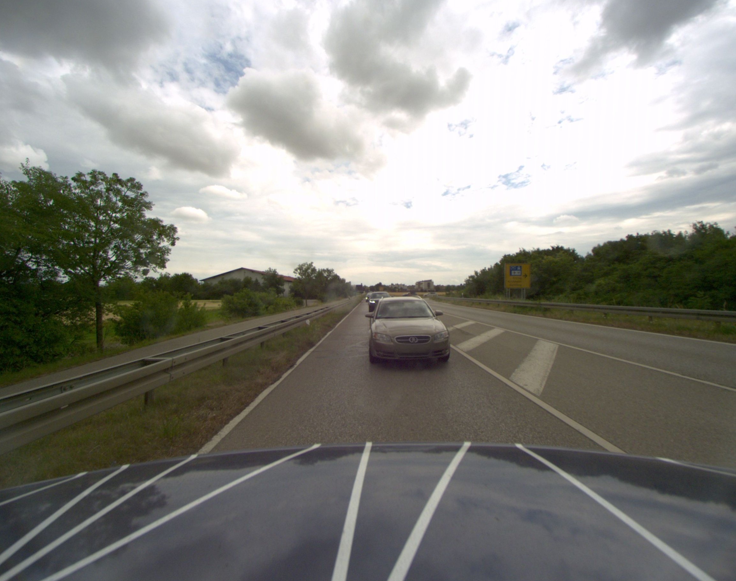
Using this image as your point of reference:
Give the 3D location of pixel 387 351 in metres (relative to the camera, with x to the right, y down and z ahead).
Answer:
(0.37, 1.17, 5.54)

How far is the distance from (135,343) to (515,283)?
24441mm

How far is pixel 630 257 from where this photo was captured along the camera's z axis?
91.7 feet

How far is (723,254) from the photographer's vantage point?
16.4m

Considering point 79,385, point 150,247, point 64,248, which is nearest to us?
point 79,385

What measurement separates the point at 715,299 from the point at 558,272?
15.4 m

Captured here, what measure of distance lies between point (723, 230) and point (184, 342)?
3501cm

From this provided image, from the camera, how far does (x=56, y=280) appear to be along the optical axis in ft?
24.4

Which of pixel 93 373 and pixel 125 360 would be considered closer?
pixel 93 373

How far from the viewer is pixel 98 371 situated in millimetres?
7047

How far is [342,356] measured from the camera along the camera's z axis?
307 inches

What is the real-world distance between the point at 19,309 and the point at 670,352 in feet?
51.6

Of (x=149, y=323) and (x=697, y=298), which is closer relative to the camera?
(x=149, y=323)

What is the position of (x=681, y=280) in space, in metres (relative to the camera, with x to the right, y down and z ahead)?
(19.49, -0.62, 18.04)

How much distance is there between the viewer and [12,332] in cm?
657

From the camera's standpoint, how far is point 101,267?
9023 millimetres

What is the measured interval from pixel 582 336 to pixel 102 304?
15.7 m

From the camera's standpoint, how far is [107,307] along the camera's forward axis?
1043 centimetres

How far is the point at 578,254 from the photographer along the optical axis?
34.9 metres

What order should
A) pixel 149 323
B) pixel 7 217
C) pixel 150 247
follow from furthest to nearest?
1. pixel 149 323
2. pixel 150 247
3. pixel 7 217

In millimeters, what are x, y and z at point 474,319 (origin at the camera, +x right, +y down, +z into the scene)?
(6017, 1647, 16351)

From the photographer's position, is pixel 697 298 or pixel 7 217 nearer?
pixel 7 217

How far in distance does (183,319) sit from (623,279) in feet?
100
